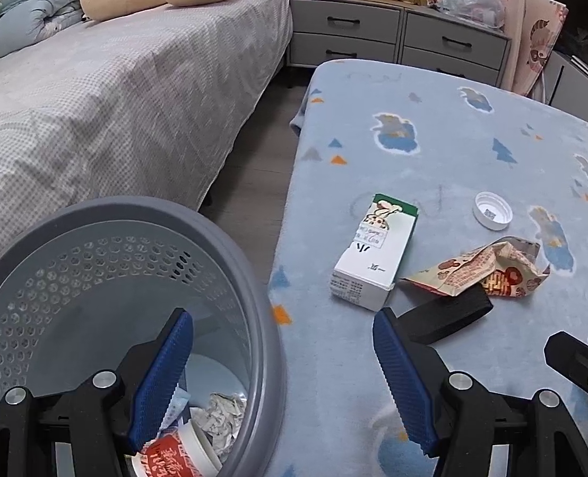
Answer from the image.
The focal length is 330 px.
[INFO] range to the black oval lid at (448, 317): 0.176 m
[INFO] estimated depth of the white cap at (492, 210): 0.269 m
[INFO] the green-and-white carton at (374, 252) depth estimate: 0.202 m
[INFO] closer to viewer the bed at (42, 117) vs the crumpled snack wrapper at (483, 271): the crumpled snack wrapper
